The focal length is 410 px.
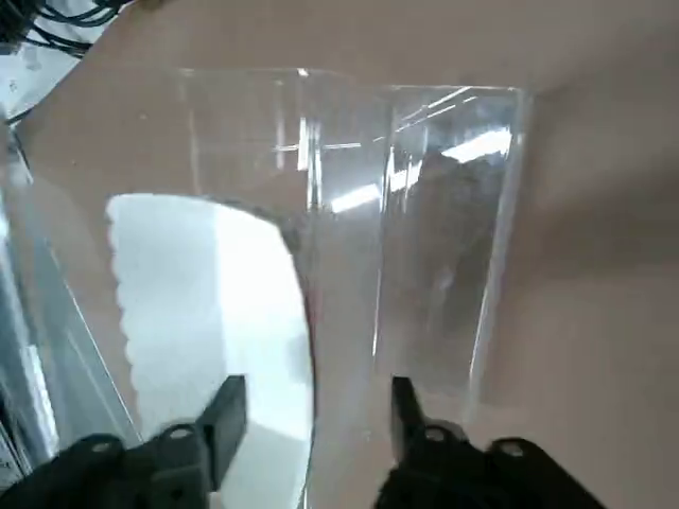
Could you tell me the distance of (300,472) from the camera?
20.8cm

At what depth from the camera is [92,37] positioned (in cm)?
43.3

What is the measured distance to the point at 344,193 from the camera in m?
0.332

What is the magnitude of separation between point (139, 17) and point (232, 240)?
0.331m

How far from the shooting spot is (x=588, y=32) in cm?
23.4

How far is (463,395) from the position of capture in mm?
331

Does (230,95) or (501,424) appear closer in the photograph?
(501,424)

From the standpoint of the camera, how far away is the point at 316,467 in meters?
0.436

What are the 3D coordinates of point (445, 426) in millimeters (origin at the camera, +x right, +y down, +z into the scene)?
(27, 44, 107)

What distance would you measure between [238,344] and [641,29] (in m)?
0.277

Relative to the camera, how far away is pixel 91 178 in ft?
1.669

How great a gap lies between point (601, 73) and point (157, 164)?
0.398 m

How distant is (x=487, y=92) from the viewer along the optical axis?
0.866ft

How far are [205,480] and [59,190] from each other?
23.75 inches

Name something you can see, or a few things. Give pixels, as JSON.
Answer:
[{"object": "clear plastic holder", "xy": [446, 212]}]

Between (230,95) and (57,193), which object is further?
(57,193)

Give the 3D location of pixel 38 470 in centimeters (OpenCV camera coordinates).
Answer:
(-6.7, 4.6, 9.0)

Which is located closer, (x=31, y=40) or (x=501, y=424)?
(x=501, y=424)
